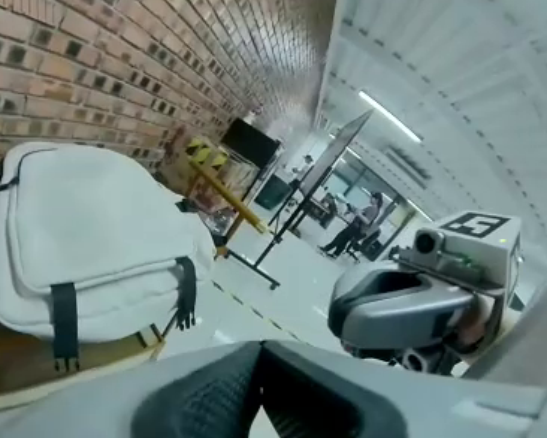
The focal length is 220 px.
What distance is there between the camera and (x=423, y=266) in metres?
0.172

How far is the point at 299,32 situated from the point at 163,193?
1920 millimetres

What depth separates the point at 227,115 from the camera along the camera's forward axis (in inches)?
61.04

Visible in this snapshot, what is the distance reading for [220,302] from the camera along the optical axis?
1.443 m

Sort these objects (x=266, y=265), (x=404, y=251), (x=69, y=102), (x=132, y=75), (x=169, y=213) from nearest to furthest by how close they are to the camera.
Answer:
(x=404, y=251) → (x=169, y=213) → (x=69, y=102) → (x=132, y=75) → (x=266, y=265)

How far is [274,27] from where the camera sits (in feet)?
3.989

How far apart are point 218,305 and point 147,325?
1239mm

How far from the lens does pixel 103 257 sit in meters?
0.225

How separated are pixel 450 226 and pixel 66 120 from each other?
0.926 m

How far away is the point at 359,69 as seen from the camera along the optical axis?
10.450ft

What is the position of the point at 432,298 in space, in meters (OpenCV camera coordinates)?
(0.101, 0.048, 0.121)

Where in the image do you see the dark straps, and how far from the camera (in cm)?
(60,323), 16.1 cm

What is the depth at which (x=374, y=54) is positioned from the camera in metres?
2.476

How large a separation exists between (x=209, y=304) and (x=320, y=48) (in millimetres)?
2893

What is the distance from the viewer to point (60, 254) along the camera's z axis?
18.8 centimetres

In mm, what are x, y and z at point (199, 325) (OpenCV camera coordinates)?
(-422, 606, 1167)

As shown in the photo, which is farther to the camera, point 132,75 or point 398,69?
point 398,69

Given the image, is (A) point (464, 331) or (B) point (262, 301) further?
(B) point (262, 301)
